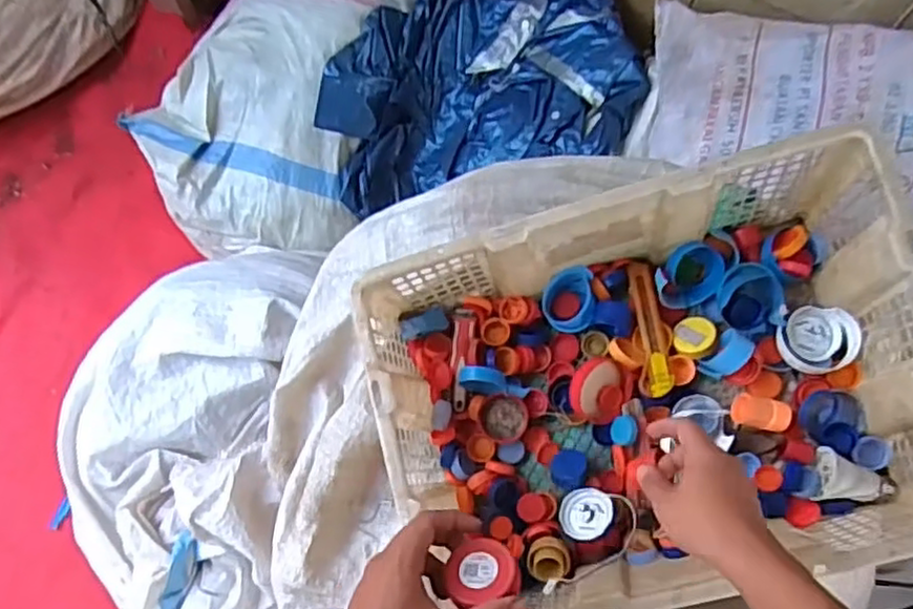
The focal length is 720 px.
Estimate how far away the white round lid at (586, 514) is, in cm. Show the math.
Edges: (557, 514), (615, 514)
Real size ≈ 5.8 cm
Apparent size = 615 - 557 = 58 px
Distance from the camera = focal length * real size / apparent size = 720 * 5.8 / 58 = 72.0 cm
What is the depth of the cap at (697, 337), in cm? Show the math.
Edges: (672, 337), (717, 337)
Real size ≈ 4.7 cm
Apparent size = 717 - 672 = 45 px
Distance from the camera = focal length * real size / apparent size = 720 * 4.7 / 45 = 75.2 cm
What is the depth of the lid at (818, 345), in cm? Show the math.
Edges: (775, 340), (862, 340)
Real size ≈ 8.8 cm
Apparent size = 862 - 775 = 87 px
Distance from the camera = focal length * real size / apparent size = 720 * 8.8 / 87 = 72.8 cm
